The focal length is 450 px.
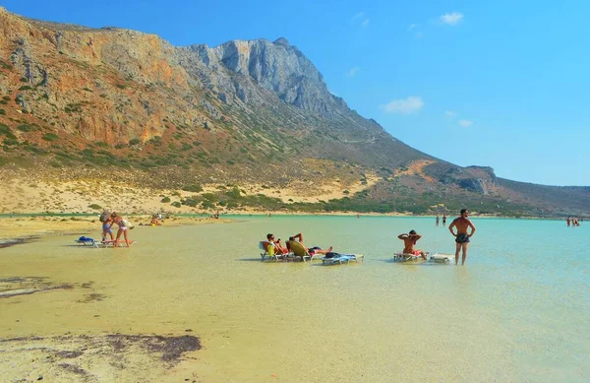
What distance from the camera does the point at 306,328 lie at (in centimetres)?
765

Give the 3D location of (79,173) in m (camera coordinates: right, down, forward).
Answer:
(-29.04, -2.38, 60.03)

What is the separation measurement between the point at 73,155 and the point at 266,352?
2659 inches

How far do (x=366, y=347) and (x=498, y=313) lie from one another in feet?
12.0

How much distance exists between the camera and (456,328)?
7.71 meters

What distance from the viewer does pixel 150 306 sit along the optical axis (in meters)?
9.09

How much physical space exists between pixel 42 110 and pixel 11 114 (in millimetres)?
5409

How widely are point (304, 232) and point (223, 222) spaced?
17.0 metres

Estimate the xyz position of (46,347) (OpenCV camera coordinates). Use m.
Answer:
(-3.55, 2.22, 6.38)

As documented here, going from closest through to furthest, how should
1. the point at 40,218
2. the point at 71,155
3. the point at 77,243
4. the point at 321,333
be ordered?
the point at 321,333 < the point at 77,243 < the point at 40,218 < the point at 71,155

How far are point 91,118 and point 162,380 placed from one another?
7871 centimetres

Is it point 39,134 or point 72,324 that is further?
point 39,134

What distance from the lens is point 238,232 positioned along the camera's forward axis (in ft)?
110

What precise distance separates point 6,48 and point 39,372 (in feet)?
285

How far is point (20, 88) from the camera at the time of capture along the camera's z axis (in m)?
72.0

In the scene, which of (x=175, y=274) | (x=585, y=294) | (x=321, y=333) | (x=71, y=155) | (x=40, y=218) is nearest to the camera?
(x=321, y=333)

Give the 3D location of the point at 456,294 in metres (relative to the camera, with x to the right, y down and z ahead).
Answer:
(3.87, 2.47, 10.69)

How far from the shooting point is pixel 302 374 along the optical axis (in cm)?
558

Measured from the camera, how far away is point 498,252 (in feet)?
70.4

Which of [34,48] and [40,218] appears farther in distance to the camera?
[34,48]

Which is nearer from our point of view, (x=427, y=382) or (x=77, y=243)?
(x=427, y=382)

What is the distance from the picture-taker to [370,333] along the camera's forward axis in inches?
292

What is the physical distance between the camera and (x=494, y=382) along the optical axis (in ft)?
17.9
